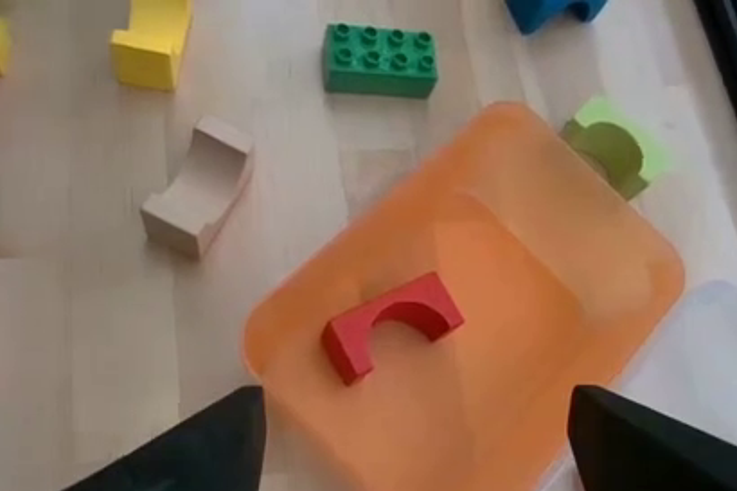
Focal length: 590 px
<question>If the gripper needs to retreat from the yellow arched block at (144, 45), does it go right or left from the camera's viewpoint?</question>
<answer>right</answer>
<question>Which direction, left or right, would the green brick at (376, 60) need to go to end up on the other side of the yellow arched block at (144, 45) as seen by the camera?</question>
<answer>left</answer>
